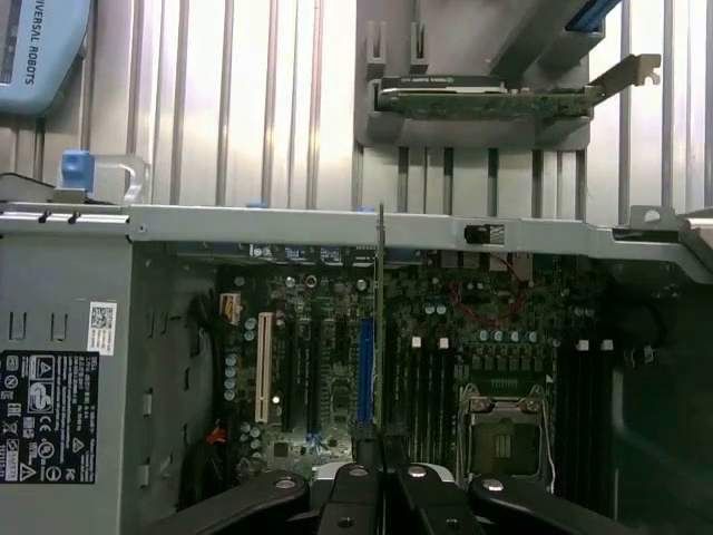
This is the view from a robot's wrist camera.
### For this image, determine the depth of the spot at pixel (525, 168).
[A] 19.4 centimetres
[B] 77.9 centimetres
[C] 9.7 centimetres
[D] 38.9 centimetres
D

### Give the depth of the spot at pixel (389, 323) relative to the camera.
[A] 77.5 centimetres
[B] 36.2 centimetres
B

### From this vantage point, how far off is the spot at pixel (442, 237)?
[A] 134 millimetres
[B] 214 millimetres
B

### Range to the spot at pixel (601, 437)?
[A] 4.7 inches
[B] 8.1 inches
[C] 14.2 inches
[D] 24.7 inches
C

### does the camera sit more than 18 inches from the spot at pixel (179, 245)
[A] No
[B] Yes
A

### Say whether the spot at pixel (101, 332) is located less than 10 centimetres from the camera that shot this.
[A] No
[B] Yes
A

